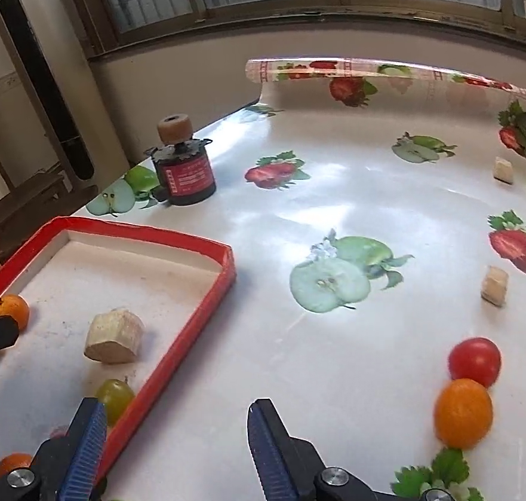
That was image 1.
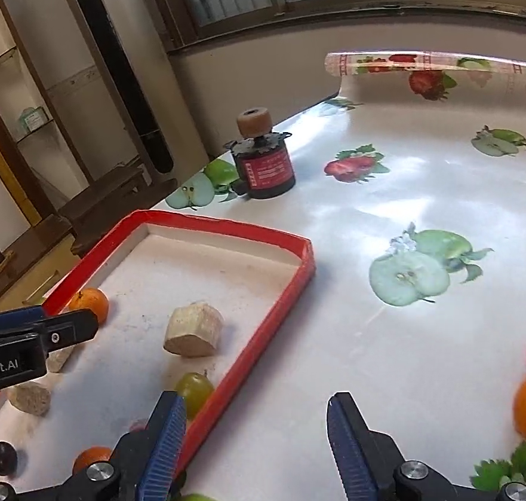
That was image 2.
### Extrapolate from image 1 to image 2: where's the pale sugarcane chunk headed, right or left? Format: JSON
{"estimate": "right"}

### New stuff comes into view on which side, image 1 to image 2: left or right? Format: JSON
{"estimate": "left"}

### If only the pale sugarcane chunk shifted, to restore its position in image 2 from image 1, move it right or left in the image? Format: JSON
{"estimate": "right"}

